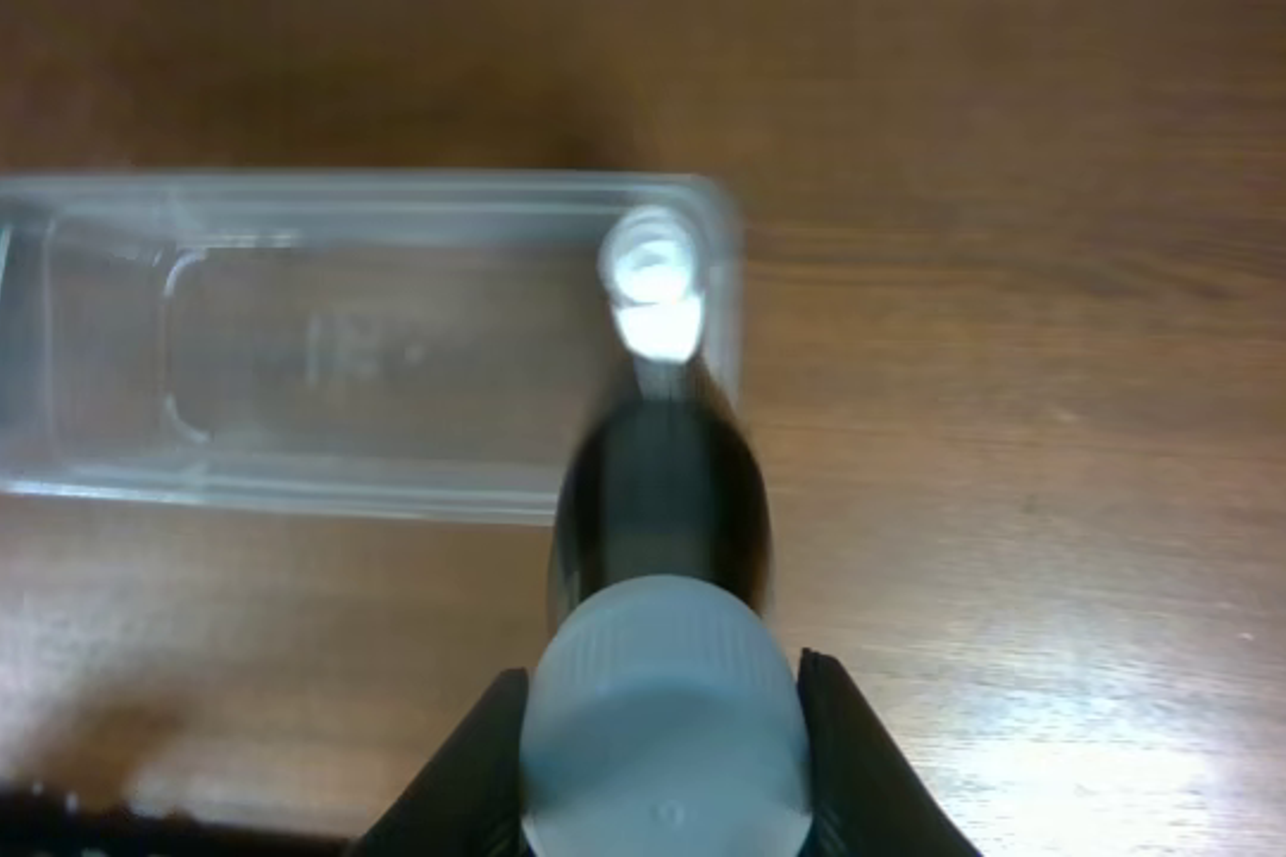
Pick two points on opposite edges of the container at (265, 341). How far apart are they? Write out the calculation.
Physical size ≈ 17.8 cm
Edges: (346, 513), (350, 175)
Size in the image = √((350 - 346)² + (513 - 175)²) = 338 px
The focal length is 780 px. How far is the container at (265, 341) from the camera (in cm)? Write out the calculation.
Distance from the camera = focal length × physical size / size in the image = 780 × 17.8 / 338 = 41.1 cm
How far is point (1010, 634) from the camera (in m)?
0.382
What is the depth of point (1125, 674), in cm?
37.8
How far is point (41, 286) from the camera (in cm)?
42.2
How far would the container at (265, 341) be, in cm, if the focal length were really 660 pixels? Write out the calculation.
Distance from the camera = focal length × physical size / size in the image = 660 × 17.8 / 338 = 34.8 cm
